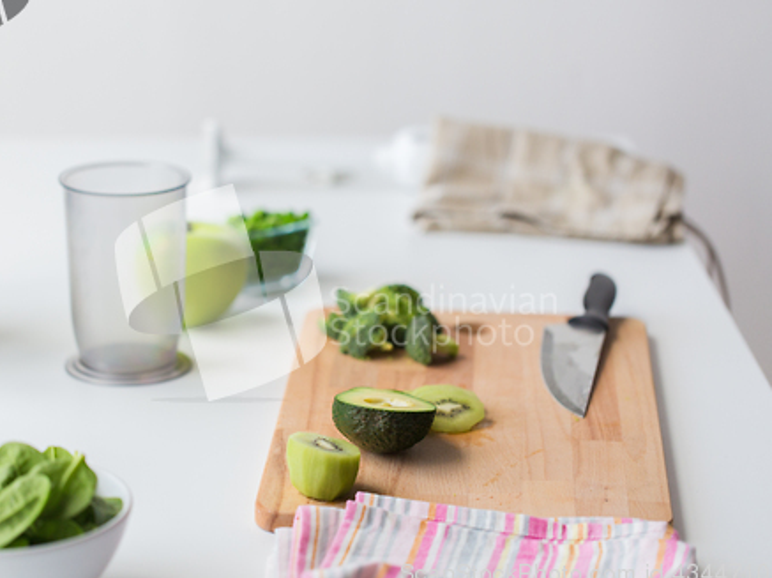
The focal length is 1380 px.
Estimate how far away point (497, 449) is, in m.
1.028
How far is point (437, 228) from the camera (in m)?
1.550
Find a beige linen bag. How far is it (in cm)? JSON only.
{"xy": [546, 186], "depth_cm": 161.4}
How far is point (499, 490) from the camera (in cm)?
97.8
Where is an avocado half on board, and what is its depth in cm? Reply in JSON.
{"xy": [382, 419], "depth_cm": 97.6}
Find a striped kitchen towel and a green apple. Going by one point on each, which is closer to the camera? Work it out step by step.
Striped kitchen towel: at (470, 550), depth ≈ 90.0 cm
Green apple: at (212, 271), depth ≈ 120.2 cm
Comparison: 90.0 < 120.2
Answer: striped kitchen towel
